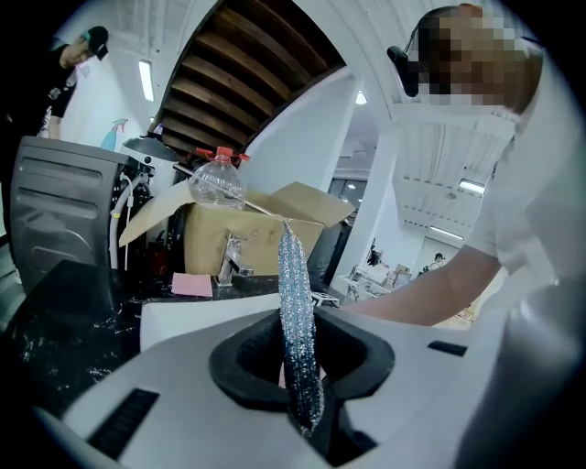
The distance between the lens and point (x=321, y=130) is 1033 millimetres.
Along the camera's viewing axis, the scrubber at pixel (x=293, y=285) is 92 millimetres out.
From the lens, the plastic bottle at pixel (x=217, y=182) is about 459 millimetres away.
